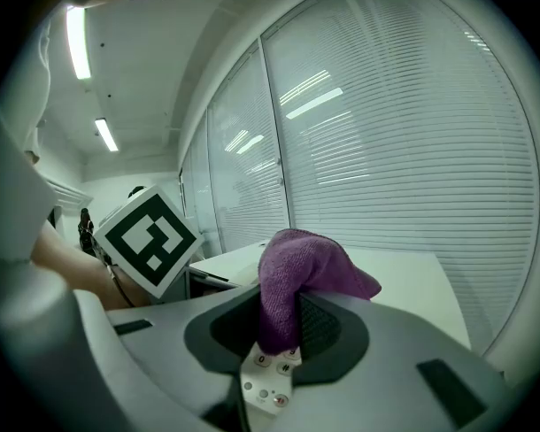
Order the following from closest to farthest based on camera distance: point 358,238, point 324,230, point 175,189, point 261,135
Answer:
point 358,238 < point 324,230 < point 261,135 < point 175,189

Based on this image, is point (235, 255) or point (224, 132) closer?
point (235, 255)

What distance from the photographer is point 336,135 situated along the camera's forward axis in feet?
1.483

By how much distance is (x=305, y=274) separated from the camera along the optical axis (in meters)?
0.088

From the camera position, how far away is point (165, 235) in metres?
0.097

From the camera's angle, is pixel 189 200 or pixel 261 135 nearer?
pixel 261 135

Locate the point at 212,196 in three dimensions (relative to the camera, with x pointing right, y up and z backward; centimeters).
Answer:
(-70.4, 24.1, -155.0)

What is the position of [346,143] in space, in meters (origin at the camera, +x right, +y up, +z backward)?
(0.292, 0.279, -0.432)

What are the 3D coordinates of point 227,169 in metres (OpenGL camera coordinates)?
(-0.397, 0.427, -1.169)

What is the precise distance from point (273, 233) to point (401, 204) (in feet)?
2.129

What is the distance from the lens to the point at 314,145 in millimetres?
535

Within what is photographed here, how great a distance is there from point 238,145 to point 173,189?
13.377 feet

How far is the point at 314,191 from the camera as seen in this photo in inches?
22.92

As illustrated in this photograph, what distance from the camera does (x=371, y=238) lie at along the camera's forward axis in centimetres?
42.3

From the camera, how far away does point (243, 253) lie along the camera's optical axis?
625 millimetres

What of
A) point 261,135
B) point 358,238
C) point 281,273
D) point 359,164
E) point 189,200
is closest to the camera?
point 281,273

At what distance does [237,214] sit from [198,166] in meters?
1.358

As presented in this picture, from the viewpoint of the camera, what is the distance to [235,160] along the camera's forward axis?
1.042 metres

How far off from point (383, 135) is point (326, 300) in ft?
1.776

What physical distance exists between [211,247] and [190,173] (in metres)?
1.541

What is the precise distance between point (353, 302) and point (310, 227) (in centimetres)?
58.1

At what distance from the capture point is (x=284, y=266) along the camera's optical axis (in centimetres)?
9.0

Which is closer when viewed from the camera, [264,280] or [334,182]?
[264,280]
